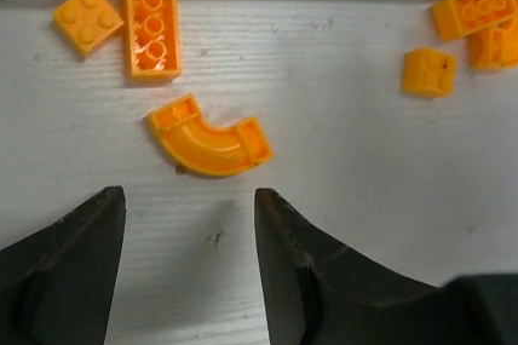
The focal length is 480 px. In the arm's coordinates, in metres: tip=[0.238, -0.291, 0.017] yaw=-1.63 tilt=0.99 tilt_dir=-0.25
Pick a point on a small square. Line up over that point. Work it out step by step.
Small square: pixel (87, 17)
Spot straight below the gripper: (185, 194)
Gap right in the image ≈ -0.034 m
Gap up in the image ≈ 0.055 m
Image right, in the arm's axes = (cos(yaw), sin(yaw)) = (cos(-1.63), sin(-1.63)) = (-0.059, -0.998)
Image up, in the arm's axes = (-sin(yaw), cos(yaw)) = (0.998, -0.059)
Move = gap right × image right + gap up × image up = -0.034 × (-0.059, -0.998) + 0.055 × (0.998, -0.059) = (0.057, 0.031) m
Goal = tip + move = (0.238, -0.291) + (0.057, 0.031) = (0.295, -0.260) m
Length of the move = √(0.057² + 0.031²) = 0.065 m
Lined up before the move (within 0.02 m)? 0.065 ≥ 0.02, so no
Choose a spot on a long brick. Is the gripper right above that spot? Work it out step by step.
Long brick: pixel (153, 24)
Spot straight below the gripper: (185, 194)
Gap right in the image ≈ -0.013 m
Gap up in the image ≈ 0.054 m
Image right, in the arm's axes = (cos(yaw), sin(yaw)) = (cos(-1.63), sin(-1.63)) = (-0.059, -0.998)
Image up, in the arm's axes = (-sin(yaw), cos(yaw)) = (0.998, -0.059)
Move = gap right × image right + gap up × image up = -0.013 × (-0.059, -0.998) + 0.054 × (0.998, -0.059) = (0.055, 0.010) m
Goal = tip + move = (0.238, -0.291) + (0.055, 0.010) = (0.293, -0.281) m
Length of the move = √(0.055² + 0.010²) = 0.056 m
Lined up (within 0.02 m)? 0.056 ≥ 0.02, so no
